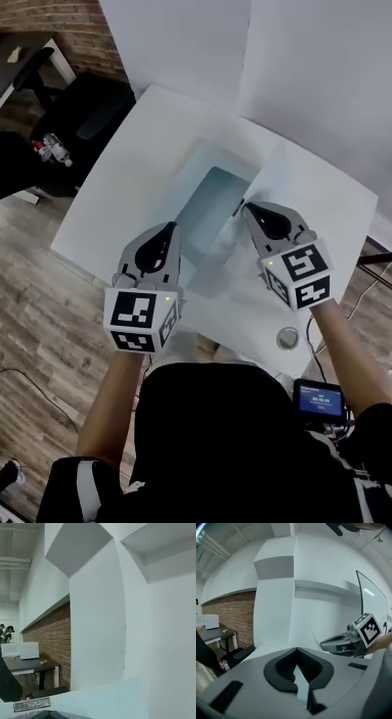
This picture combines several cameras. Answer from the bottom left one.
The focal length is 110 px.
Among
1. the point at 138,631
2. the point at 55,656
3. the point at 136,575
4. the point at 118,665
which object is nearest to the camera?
the point at 118,665

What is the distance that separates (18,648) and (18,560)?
1906 mm

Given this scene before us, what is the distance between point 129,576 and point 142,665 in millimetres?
357

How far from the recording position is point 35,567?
177.1 cm

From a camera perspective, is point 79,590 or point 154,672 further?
point 79,590

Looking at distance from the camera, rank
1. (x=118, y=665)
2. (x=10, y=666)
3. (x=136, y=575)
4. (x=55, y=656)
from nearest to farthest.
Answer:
(x=118, y=665) < (x=136, y=575) < (x=10, y=666) < (x=55, y=656)

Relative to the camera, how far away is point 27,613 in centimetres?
236.1

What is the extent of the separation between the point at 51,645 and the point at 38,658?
0.290 m

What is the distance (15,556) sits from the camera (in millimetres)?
2141

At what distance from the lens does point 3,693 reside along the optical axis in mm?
495

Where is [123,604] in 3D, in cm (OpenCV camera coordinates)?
(9.1, -5.7, 43.5)

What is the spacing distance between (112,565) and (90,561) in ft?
0.511

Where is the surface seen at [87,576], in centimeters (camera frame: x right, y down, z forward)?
(-4.6, -23.5, 61.1)

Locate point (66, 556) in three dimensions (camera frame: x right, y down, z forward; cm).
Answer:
(-15.4, -38.1, 63.8)

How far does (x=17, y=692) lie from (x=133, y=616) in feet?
3.594

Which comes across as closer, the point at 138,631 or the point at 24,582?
the point at 138,631

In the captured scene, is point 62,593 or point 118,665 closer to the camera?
point 118,665

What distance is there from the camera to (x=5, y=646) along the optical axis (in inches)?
56.71

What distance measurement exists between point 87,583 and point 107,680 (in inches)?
18.80

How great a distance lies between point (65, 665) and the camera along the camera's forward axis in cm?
112.9

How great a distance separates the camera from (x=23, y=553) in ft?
7.125

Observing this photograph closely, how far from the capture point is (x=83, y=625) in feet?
2.019

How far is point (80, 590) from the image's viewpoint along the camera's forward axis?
2.144 ft
